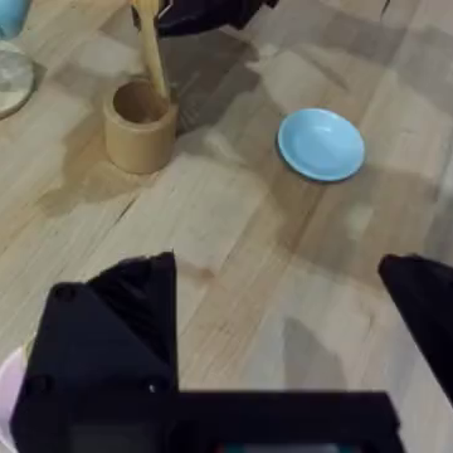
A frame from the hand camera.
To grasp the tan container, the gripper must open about 0.053 metres.
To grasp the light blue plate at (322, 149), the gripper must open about 0.080 metres.
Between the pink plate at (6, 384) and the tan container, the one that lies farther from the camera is the tan container.
